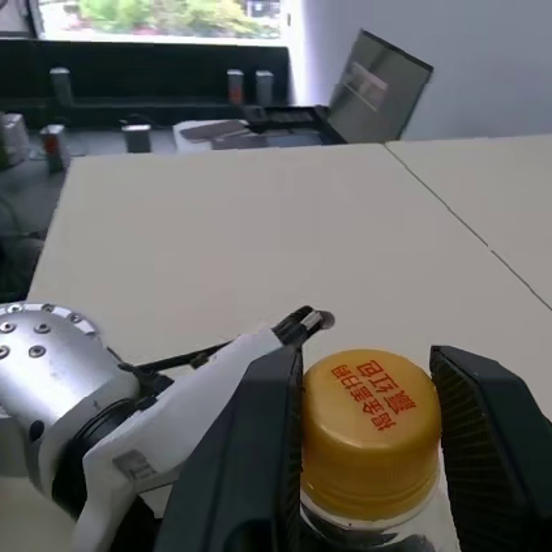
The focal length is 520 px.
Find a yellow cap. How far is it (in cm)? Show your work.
Pixel: (371, 407)
Edge pixels: (370, 520), (373, 350)
Size in pixels = √((373 - 370)² + (520 - 350)²) = 170 px
Actual size ≈ 3.0 cm
Depth = focal length · actual size / size in pixels = 520 · 3.0 / 170 = 9.2 cm
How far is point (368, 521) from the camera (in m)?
0.089
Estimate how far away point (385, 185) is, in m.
0.563
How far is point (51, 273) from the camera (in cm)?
40.2
